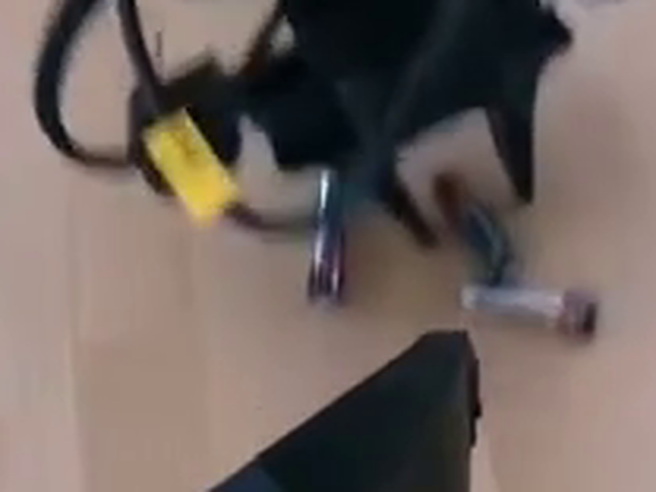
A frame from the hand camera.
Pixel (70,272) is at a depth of 0.428 m.
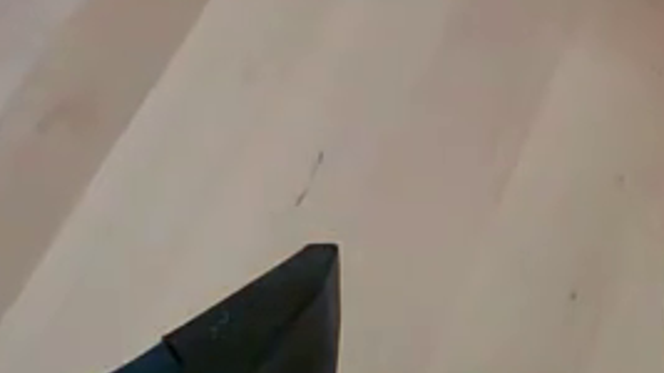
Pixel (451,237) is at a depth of 0.285 m.
